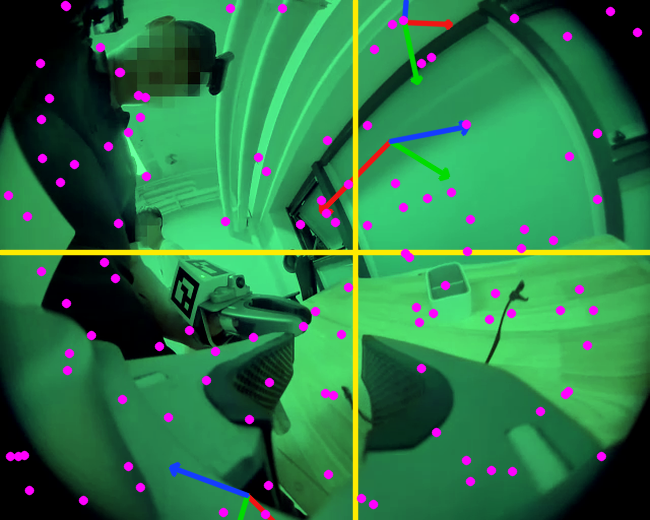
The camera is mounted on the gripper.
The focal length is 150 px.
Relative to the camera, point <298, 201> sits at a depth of 187.7 centimeters.
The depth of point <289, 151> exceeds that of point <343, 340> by 72.9 centimeters.
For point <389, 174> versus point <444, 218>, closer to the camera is point <444, 218>.
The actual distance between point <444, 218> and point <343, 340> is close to 90.1 centimeters.
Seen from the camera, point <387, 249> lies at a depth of 121.0 centimeters.
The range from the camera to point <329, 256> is 177.6 centimeters.
